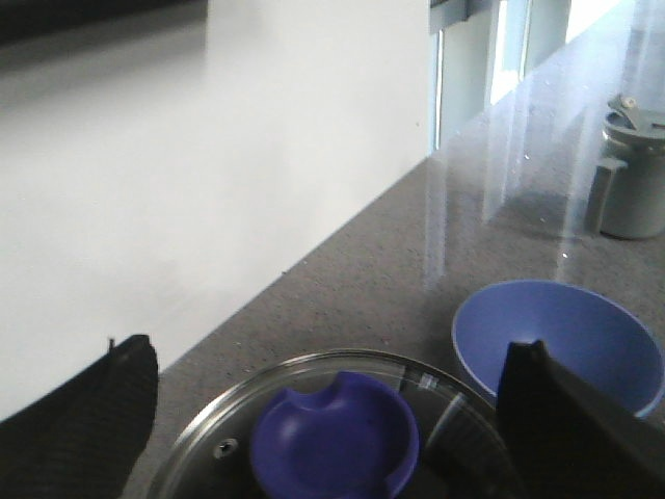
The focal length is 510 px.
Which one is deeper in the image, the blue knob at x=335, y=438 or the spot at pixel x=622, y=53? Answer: the spot at pixel x=622, y=53
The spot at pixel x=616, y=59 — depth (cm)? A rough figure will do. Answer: 115 cm
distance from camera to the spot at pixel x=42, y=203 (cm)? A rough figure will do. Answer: 34 cm
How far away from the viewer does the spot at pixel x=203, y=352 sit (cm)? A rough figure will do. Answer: 48 cm
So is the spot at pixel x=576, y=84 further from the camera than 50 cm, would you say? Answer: yep
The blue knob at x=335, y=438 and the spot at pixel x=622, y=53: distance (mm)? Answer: 1278 mm
